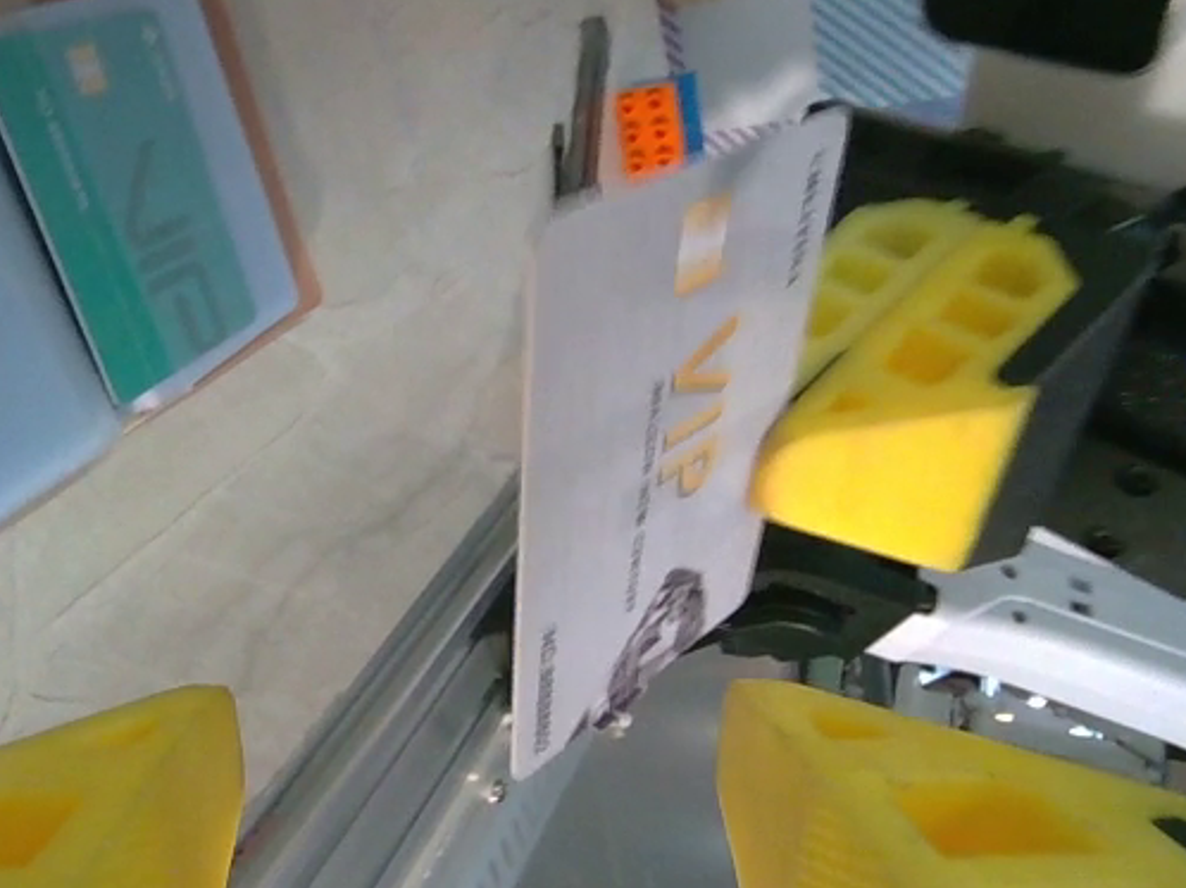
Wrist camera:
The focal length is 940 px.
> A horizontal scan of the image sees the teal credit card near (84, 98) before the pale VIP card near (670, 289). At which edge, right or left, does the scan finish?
right
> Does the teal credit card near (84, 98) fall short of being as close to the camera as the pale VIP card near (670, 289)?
yes
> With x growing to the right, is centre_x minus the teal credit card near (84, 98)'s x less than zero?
no
